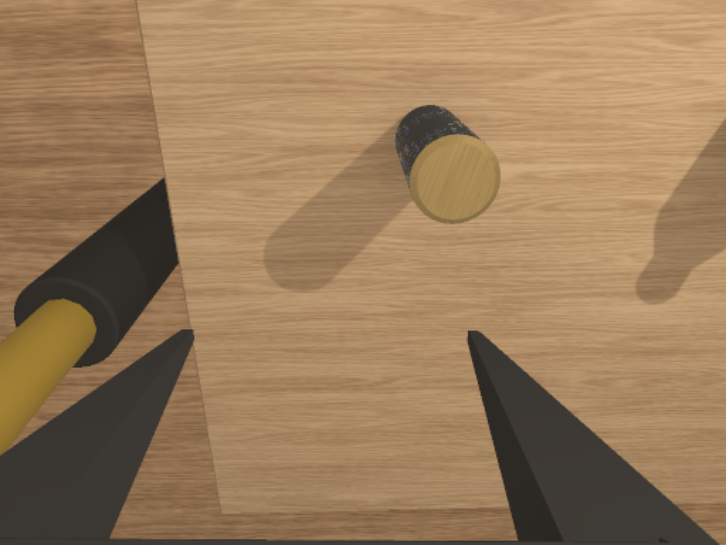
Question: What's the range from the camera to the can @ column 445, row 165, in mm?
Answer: ~313 mm

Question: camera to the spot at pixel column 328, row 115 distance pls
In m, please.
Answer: ~0.431 m

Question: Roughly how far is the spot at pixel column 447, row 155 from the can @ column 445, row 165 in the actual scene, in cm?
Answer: ~0.6 cm

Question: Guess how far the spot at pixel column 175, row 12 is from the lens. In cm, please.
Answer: ~40.0 cm

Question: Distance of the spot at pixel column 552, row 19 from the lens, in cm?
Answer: ~40.6 cm

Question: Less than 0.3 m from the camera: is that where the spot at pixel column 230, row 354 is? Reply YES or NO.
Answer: NO

